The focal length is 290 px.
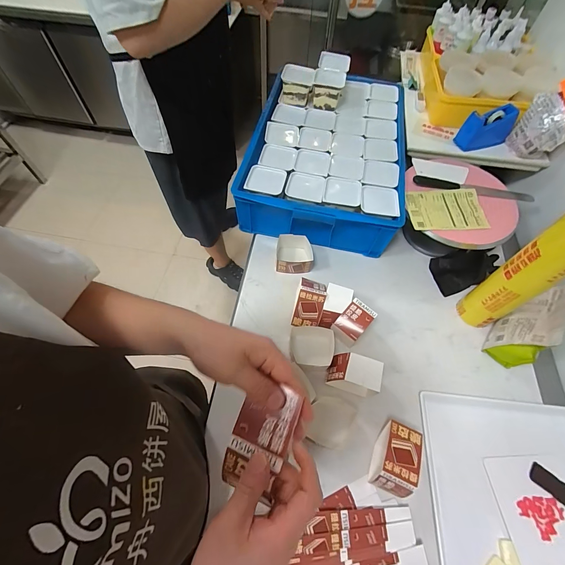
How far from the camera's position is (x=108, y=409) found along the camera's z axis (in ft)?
0.90

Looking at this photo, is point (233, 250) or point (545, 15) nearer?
point (545, 15)

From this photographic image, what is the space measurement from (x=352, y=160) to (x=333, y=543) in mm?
825

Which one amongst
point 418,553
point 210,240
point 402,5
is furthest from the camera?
point 402,5

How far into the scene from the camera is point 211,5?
1.996ft

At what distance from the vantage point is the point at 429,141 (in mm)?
830

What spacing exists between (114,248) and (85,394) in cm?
183.9

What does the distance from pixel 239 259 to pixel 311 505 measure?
1689 millimetres

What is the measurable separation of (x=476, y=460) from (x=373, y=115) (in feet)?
3.00

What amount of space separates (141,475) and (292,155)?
28.51 inches

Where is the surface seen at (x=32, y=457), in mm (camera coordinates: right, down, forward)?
(-182, 127, 209)

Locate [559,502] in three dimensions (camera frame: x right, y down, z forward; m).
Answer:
(0.519, 0.412, 0.540)

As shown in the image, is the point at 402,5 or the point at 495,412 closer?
the point at 495,412

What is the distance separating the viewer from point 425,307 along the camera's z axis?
74.3 cm

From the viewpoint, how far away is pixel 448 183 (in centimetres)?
74.4

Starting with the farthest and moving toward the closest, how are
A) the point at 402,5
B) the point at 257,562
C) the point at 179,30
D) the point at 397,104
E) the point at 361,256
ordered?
the point at 402,5
the point at 397,104
the point at 361,256
the point at 179,30
the point at 257,562

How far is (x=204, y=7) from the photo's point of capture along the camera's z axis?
0.58m

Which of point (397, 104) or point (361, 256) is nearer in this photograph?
point (361, 256)

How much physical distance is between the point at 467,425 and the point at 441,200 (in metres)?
0.52

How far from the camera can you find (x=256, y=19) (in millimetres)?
1573

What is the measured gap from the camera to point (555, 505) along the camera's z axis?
53.7cm

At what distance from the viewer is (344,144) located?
81.9 centimetres

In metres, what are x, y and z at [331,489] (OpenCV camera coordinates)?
(0.093, 0.390, 0.545)
